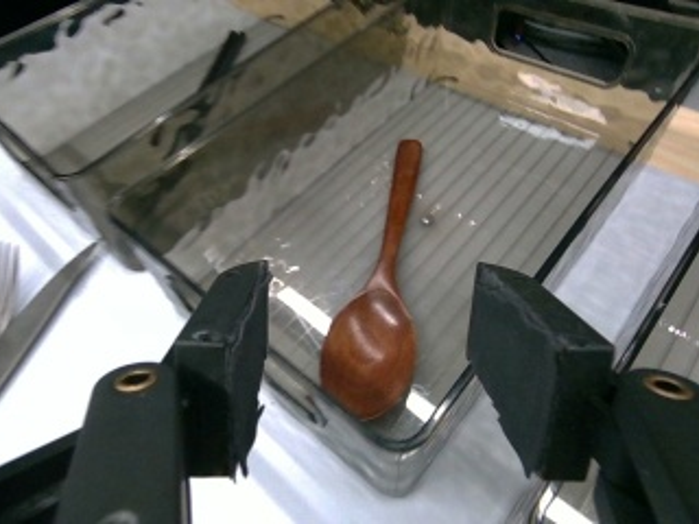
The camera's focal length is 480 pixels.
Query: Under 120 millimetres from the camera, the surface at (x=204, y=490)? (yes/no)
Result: No
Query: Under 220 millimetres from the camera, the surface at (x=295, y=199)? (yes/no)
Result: No
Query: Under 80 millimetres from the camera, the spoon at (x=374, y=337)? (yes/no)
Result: No
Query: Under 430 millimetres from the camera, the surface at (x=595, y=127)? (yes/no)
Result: Yes
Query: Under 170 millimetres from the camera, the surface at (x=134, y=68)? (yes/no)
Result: No
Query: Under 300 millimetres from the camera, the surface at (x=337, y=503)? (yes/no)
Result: Yes
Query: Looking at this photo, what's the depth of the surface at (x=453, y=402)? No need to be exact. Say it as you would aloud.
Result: One hundred thirty-five millimetres
